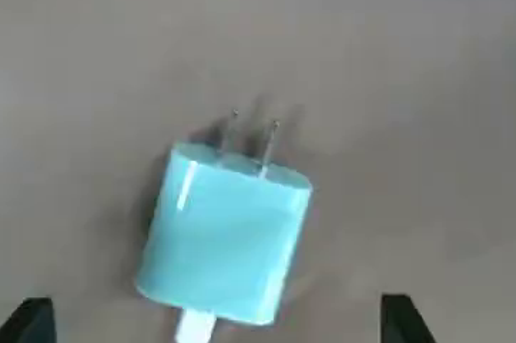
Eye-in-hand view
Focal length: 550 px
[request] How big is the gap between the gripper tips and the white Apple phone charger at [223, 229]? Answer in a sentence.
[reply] The white Apple phone charger at [223, 229] sits 0.8 inches from the gripper's fingertips.
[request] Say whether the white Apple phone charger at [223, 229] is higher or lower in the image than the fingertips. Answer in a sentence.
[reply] In the image, the white Apple phone charger at [223, 229] appears higher than the fingertips.
